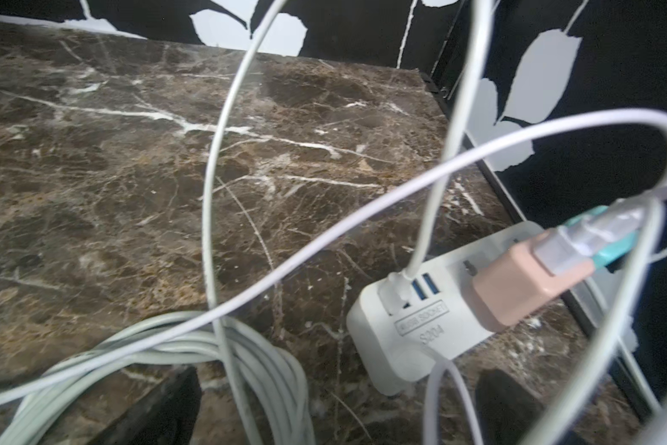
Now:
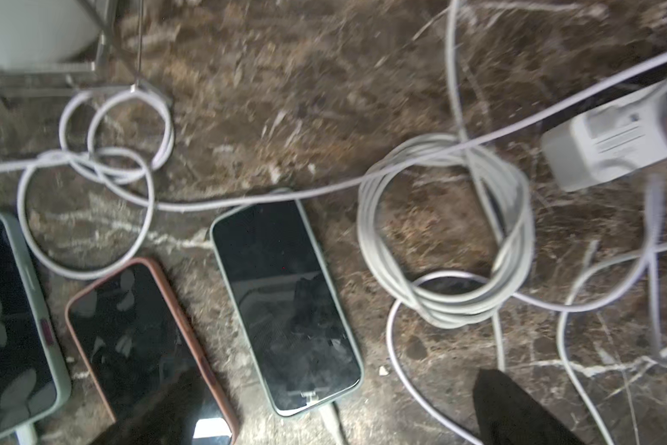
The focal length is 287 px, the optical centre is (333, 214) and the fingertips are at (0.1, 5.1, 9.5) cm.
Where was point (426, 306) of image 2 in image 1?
out of view
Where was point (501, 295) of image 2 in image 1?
out of view
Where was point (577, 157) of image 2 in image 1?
[376, 342]
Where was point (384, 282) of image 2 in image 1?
out of view
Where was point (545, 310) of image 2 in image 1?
out of view
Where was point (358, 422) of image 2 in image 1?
out of view
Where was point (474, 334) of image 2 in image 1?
out of view
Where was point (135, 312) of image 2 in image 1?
out of view
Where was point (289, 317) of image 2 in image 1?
out of view
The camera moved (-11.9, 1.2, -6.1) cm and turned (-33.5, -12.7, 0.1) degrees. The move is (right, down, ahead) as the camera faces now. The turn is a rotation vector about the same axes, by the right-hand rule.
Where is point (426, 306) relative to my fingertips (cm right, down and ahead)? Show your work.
Same point in image 1: out of view, so can't triangulate
Depth ≈ 20.0 cm
Right of the camera ≈ 6.4 cm
Down from the camera ≈ 6.0 cm
Offset = (right, down, depth) − fingertips = (6.4, 6.0, 20.0) − (0.1, 5.1, 9.5) = (6.3, 0.9, 10.5) cm
If I closed now, would that point be between the fingertips? no
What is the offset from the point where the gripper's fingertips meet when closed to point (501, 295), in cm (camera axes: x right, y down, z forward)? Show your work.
Same point in image 1: out of view, so can't triangulate
Depth ≈ 19.9 cm
Right of the camera ≈ 11.6 cm
Down from the camera ≈ 5.2 cm
Offset = (right, down, depth) − fingertips = (11.6, 5.2, 19.9) − (0.1, 5.1, 9.5) = (11.5, 0.1, 10.4) cm
If I closed now, would that point be between the fingertips? no
